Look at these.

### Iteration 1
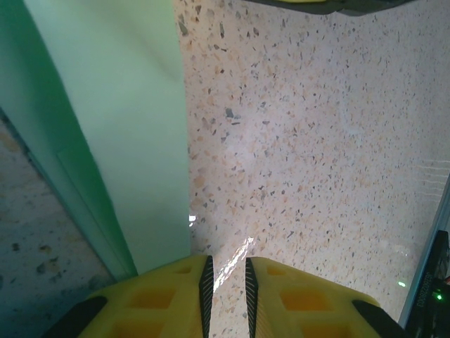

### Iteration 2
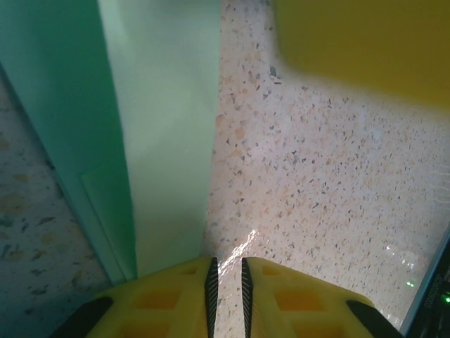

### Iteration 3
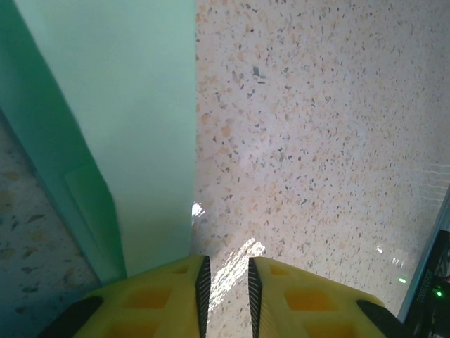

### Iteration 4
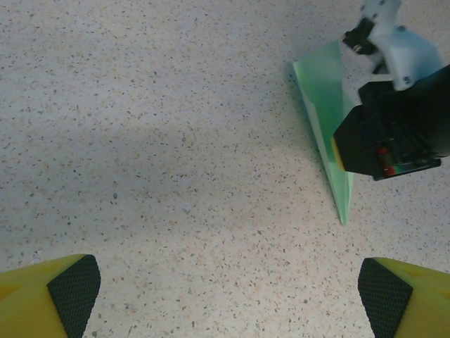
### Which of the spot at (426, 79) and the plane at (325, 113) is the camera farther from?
The plane at (325, 113)

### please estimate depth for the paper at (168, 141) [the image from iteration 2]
7.7 centimeters

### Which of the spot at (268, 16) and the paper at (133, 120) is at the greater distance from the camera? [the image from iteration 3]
The spot at (268, 16)

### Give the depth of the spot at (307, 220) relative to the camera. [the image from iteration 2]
13.1 centimeters

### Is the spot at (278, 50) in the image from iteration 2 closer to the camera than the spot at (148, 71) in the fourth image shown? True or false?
True

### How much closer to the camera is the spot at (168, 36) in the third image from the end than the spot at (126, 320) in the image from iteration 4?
13.7 centimeters

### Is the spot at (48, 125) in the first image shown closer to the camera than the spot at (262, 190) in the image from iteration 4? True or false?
True

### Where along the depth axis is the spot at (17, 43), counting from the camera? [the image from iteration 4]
26.8 centimeters

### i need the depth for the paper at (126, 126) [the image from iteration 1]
7.3 centimeters

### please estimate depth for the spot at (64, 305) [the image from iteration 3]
6.9 centimeters

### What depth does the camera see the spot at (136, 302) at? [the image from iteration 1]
6.7 centimeters

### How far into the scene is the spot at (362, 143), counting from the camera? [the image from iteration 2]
15.7 centimeters

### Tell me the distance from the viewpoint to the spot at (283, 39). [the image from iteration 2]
10.1 centimeters

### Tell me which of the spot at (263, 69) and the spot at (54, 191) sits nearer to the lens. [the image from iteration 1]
The spot at (54, 191)

